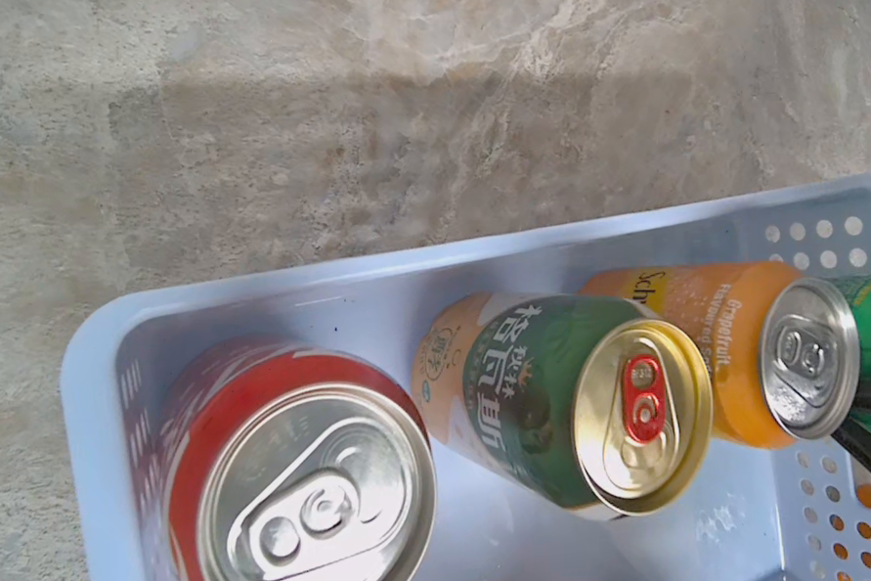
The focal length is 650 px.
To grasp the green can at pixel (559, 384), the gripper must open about 60 mm.
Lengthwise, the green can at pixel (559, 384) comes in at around 110 mm.
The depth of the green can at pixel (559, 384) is 185 mm.
